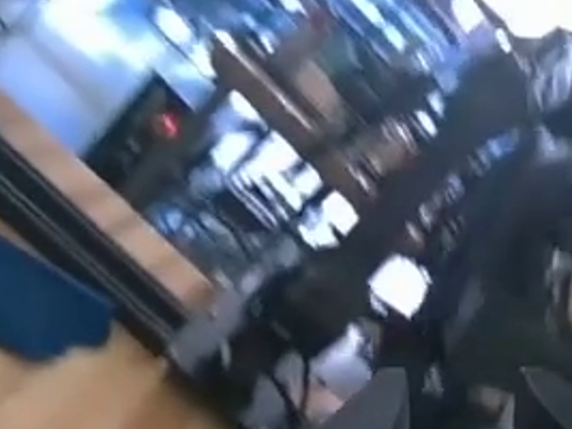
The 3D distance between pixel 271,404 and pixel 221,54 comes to 1.42 m.
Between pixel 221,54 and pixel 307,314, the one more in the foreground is pixel 307,314.
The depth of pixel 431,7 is 4.09 m.
